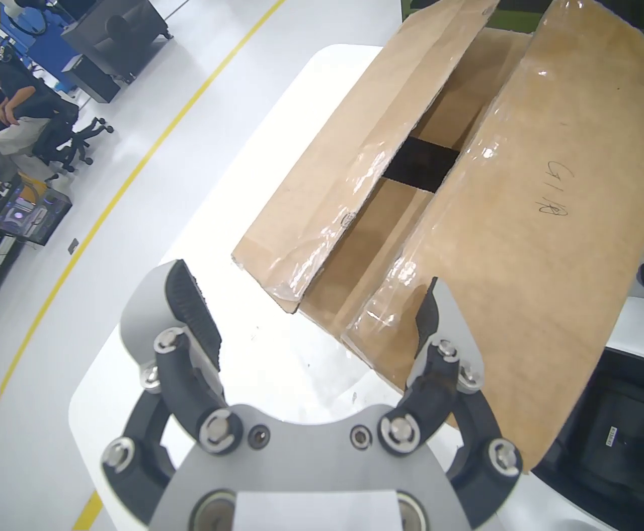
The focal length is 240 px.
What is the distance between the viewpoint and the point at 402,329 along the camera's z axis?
0.453 ft

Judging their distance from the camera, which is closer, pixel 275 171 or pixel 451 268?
pixel 451 268

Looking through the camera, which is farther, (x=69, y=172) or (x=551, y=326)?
(x=69, y=172)

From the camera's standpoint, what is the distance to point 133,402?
405 mm

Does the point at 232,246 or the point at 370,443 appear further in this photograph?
the point at 232,246

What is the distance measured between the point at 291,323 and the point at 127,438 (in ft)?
0.95

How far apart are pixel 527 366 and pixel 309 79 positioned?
61.1 centimetres

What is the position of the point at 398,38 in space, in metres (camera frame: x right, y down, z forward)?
(0.081, -0.217, 0.213)

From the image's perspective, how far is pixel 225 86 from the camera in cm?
178.3

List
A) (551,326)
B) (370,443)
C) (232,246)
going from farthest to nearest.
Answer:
(232,246) > (551,326) > (370,443)

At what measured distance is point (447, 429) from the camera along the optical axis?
0.830ft

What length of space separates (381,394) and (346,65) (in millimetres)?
605

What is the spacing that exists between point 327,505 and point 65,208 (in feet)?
10.04

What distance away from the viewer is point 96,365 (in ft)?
1.52

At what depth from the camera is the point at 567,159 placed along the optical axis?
13.7cm

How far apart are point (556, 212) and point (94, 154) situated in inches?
132.14

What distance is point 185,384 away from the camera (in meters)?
0.07

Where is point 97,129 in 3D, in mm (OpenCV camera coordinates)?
(-2171, -1394, 2245)

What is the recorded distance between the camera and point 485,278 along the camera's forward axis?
133 millimetres

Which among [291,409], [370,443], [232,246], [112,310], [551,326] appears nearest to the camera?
[370,443]

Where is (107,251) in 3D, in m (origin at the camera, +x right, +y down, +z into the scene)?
(-1.439, -0.118, 1.620)

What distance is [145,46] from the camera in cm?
242.8

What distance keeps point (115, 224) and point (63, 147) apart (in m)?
1.53
